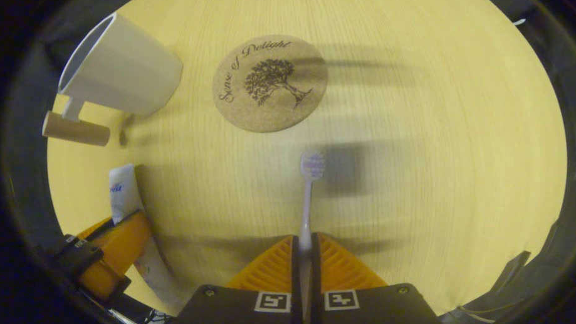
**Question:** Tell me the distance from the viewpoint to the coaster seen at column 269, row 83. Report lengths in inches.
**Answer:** 5.6 inches.

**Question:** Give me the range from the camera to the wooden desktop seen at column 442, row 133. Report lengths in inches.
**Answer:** 4.9 inches.

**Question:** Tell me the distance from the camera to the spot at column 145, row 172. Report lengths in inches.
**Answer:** 6.4 inches.

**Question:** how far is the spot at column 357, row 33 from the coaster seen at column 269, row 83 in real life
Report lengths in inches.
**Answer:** 3.8 inches.

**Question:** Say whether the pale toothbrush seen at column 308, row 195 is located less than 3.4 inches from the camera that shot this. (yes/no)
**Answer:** No.

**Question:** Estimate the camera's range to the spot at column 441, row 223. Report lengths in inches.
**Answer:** 4.9 inches.

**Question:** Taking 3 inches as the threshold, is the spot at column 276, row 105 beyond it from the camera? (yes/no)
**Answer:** Yes.

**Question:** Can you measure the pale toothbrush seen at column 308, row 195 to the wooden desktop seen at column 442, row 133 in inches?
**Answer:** 4.9 inches.

